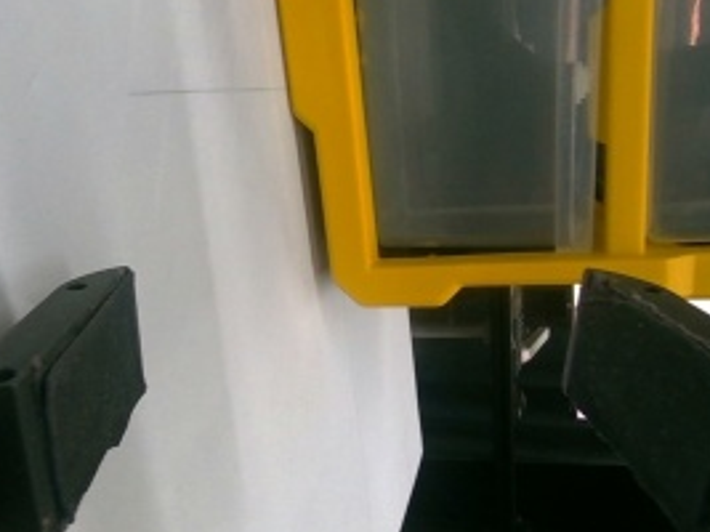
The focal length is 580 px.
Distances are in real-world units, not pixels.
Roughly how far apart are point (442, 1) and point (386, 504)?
277 millimetres

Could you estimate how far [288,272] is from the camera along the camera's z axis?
8.36 inches

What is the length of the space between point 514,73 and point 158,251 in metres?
0.138

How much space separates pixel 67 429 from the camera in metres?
0.066

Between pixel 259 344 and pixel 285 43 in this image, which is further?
pixel 285 43

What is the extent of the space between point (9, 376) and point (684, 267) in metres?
0.204

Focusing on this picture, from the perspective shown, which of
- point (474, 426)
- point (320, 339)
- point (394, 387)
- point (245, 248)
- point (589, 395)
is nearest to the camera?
point (589, 395)

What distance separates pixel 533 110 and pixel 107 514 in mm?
180

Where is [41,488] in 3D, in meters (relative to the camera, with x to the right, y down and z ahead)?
(-0.034, 0.024, 0.060)

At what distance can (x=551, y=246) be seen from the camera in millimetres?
217

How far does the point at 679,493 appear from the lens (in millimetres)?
78

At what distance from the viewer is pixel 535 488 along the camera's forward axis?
1178 mm

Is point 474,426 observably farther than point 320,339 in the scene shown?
Yes

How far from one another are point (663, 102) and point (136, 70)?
16.3 centimetres

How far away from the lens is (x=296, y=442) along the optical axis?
0.707 ft

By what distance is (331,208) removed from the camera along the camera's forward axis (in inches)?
8.77

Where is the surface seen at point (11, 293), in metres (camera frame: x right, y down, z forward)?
(-0.059, 0.005, 0.094)

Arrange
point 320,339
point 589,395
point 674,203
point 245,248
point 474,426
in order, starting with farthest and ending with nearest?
point 474,426 → point 320,339 → point 674,203 → point 245,248 → point 589,395

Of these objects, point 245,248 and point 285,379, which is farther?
point 285,379

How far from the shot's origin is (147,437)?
0.129 metres

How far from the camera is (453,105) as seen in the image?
0.704ft

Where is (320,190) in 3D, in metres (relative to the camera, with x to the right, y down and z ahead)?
(-0.015, -0.032, 0.246)

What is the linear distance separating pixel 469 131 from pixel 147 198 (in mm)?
126
